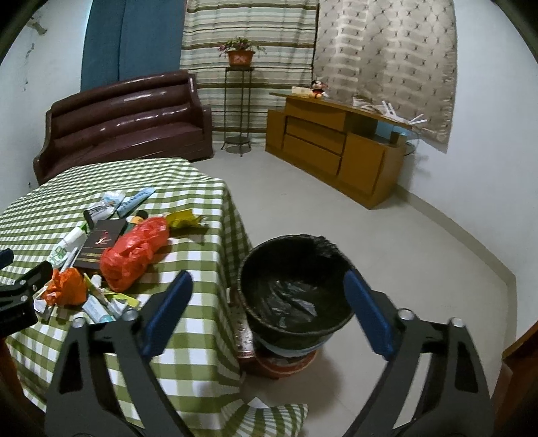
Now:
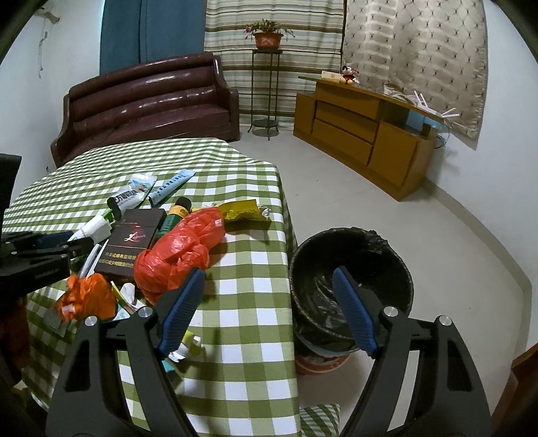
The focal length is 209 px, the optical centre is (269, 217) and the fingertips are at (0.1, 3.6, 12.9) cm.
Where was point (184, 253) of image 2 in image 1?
[134, 248]
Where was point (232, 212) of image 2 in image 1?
[177, 220]
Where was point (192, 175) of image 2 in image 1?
[153, 192]
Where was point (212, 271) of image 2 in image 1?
[158, 266]
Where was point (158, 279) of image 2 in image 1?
[116, 268]
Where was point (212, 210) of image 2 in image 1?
[158, 218]
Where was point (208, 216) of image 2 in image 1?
[155, 223]
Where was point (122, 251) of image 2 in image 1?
[93, 251]
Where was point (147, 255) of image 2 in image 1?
[109, 251]
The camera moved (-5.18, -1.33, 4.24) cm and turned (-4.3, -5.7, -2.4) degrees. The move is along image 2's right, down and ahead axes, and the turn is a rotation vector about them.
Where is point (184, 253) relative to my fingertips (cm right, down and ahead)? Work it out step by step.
In image 1: (134, 248)
Lens distortion: too large to triangulate
Depth by eye ≈ 13.6 cm
Right of the camera ≈ -5.9 cm
Down from the camera ≈ 2.5 cm
From the fingertips = (right, down, depth) − fingertips = (-5.9, 2.5, 13.6) − (0.1, 3.6, 12.9) = (-6.0, -1.1, 0.7) cm
Between the fingers? no
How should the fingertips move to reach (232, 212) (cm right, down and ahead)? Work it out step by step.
In image 1: (177, 220)
Lens distortion: too large to triangulate
Depth by eye ≈ 19.9 cm
Right of the camera = (x − centre x) × depth ÷ focal length = (232 − 269) × 19.9 ÷ 209 = -3.5 cm
Down from the camera = (y − centre y) × depth ÷ focal length = (212 − 217) × 19.9 ÷ 209 = -0.5 cm
From the fingertips = (right, down, depth) − fingertips = (-3.5, -0.5, 19.9) − (0.1, 3.6, 12.9) = (-3.6, -4.1, 7.0) cm
Between the fingers? no
